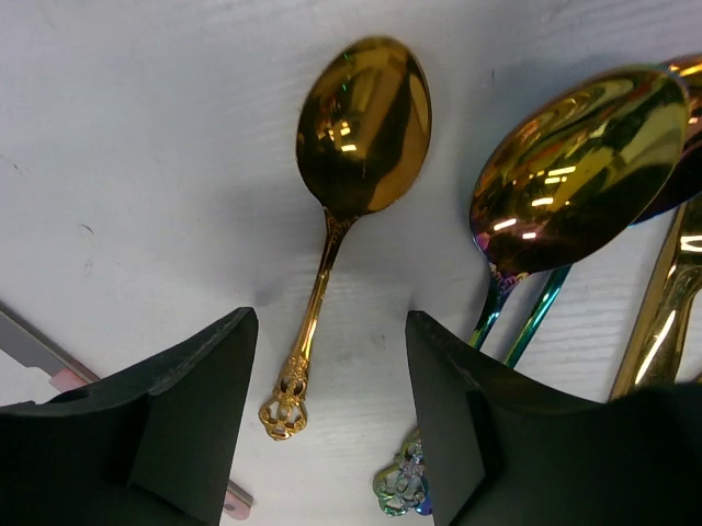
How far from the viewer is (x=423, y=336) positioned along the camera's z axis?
12.0cm

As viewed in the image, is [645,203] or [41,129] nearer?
[645,203]

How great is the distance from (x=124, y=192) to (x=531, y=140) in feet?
0.394

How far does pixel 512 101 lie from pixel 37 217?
6.06 inches

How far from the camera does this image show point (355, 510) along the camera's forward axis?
21.4 centimetres

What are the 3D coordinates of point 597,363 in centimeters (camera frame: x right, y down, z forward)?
(9.1, 3.4, 15.4)

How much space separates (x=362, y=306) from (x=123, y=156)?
0.296ft

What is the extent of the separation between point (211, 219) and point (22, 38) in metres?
0.068

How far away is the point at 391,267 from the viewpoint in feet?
0.465

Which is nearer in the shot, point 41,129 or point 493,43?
point 493,43

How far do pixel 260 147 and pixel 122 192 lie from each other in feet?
0.161

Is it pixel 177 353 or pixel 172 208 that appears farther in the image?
pixel 172 208

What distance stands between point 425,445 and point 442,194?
0.072 meters

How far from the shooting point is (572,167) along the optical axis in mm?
98

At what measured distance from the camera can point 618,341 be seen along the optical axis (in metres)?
0.149

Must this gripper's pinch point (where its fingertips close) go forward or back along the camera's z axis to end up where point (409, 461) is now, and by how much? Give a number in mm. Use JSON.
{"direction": "forward", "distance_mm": 40}

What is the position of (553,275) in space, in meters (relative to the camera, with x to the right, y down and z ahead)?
(0.066, 0.002, 0.136)

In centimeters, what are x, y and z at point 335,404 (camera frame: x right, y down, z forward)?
(-0.5, 5.6, 17.7)

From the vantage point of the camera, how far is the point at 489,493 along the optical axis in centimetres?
6.7

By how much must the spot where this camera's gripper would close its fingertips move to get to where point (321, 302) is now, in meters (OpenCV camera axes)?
(-0.003, -0.005, 0.000)

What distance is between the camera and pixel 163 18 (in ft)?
0.360

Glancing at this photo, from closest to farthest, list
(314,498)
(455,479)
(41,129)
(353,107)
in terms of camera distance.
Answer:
(455,479) < (353,107) < (41,129) < (314,498)

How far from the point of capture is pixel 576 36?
0.104 m

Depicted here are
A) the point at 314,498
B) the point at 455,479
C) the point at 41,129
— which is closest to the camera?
the point at 455,479

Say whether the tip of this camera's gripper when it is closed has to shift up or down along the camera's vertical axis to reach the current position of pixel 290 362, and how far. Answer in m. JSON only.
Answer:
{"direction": "down", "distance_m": 0.018}

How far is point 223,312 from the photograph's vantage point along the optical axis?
157mm

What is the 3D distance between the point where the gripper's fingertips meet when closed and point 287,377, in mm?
36
